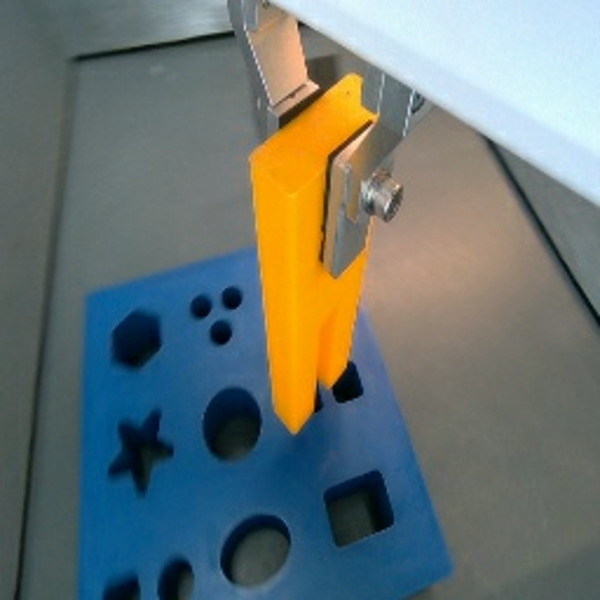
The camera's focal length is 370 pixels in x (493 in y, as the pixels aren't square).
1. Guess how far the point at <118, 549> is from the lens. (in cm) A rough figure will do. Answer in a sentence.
Looking through the camera, the point at <118, 549> is about 23 centimetres away.
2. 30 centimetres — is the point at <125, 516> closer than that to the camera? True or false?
true
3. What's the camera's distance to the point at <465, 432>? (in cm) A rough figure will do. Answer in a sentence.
From where the picture was taken, the point at <465, 432> is about 32 centimetres away.
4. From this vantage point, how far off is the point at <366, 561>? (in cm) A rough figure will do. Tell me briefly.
The point at <366, 561> is at a depth of 23 centimetres.
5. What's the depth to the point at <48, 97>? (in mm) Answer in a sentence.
In camera coordinates, the point at <48, 97> has a depth of 470 millimetres.
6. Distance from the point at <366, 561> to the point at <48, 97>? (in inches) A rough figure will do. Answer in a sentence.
In the real scene, the point at <48, 97> and the point at <366, 561> are separated by 21 inches, point to point.
